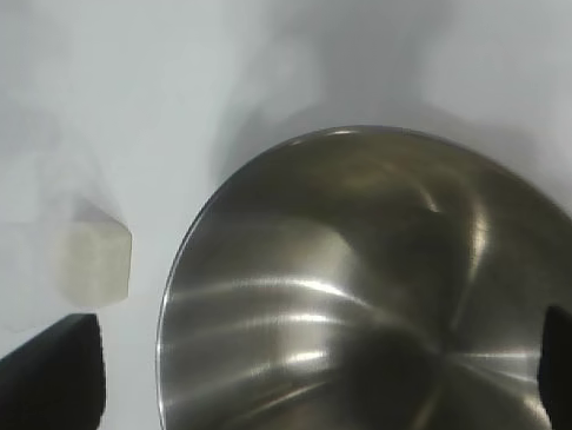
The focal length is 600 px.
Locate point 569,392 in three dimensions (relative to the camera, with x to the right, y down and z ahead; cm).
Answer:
(5.1, 3.2, 10.9)

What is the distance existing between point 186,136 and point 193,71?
4.1 cm

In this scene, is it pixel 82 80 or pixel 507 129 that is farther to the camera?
pixel 82 80

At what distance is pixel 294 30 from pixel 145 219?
151mm

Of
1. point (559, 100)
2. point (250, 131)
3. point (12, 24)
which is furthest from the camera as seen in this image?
point (12, 24)

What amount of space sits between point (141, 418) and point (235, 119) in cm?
19.8

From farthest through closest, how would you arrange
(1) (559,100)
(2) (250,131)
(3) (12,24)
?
(3) (12,24), (2) (250,131), (1) (559,100)

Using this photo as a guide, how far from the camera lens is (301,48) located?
336 millimetres

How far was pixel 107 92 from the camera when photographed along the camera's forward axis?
41.6 centimetres

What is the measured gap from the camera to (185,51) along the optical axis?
1.259 feet

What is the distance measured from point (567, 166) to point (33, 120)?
0.367m

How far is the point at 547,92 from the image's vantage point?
28.1 centimetres

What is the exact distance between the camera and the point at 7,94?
1.559ft

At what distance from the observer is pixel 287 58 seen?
0.342 meters

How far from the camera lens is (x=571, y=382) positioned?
4.26 inches

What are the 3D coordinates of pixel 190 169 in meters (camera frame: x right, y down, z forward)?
(-0.059, -0.028, 0.373)

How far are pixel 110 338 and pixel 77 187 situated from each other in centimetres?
10.6

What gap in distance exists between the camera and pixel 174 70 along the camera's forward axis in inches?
15.25

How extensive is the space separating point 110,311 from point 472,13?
0.284 meters

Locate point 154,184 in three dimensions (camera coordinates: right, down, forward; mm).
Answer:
(-83, -20, 388)

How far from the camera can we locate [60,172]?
43.5 cm

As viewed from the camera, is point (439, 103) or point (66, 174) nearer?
point (439, 103)

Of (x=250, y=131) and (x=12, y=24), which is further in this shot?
(x=12, y=24)
